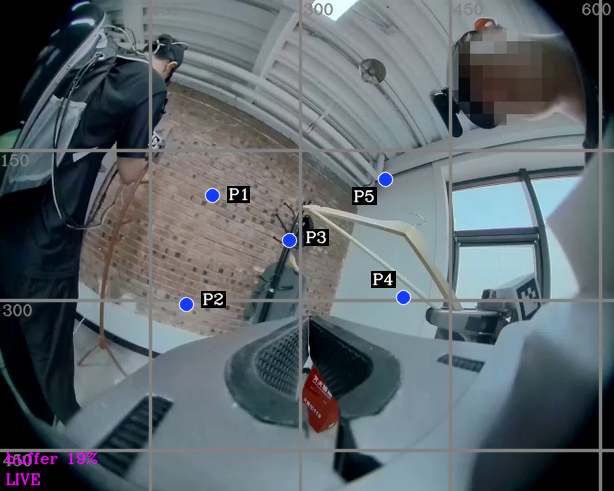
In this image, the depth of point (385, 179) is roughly 1.77 meters.
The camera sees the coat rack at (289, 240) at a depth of 1.12 meters.
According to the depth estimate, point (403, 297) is 1.14 meters from the camera.
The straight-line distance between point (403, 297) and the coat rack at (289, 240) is 1.14 meters.
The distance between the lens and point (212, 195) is 1.06 meters.
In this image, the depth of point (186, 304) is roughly 0.93 meters.
